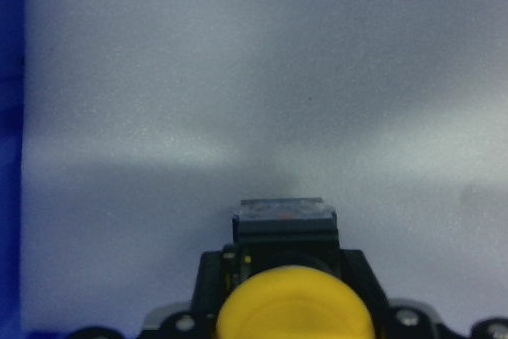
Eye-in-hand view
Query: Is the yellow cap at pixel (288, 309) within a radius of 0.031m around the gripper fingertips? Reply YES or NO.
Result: NO
